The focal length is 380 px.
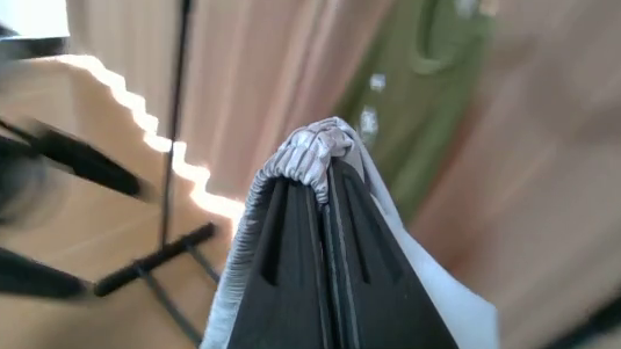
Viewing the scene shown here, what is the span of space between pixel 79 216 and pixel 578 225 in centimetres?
111.9

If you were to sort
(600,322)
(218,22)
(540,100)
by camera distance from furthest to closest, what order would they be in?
(218,22), (540,100), (600,322)

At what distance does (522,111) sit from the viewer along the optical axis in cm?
55.1

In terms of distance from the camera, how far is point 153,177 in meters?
1.170

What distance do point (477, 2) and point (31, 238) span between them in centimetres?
110.9

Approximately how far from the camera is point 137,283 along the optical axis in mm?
939

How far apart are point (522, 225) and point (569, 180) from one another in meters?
0.102

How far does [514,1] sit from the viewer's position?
0.506 m

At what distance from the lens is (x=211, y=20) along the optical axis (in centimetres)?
78.9

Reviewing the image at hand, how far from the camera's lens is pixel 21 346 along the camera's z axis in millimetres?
785

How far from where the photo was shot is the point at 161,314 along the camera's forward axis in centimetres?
90.2

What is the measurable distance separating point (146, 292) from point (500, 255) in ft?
2.644

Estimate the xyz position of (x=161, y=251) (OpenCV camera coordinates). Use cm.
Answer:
(-40.6, 21.0, 100.3)

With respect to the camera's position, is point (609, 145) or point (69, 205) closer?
point (609, 145)

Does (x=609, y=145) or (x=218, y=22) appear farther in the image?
(x=218, y=22)

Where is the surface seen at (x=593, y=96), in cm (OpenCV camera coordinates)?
(35.8, -9.8, 49.5)

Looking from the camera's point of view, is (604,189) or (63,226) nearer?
(604,189)

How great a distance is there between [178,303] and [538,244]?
0.790 meters

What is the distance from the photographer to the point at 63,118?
4.045 ft

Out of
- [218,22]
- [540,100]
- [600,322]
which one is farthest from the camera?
[218,22]

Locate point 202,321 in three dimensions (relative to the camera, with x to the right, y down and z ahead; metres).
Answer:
(-0.267, 0.366, 0.910)

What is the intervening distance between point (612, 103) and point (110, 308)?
1032 mm

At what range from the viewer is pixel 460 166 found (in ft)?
2.092
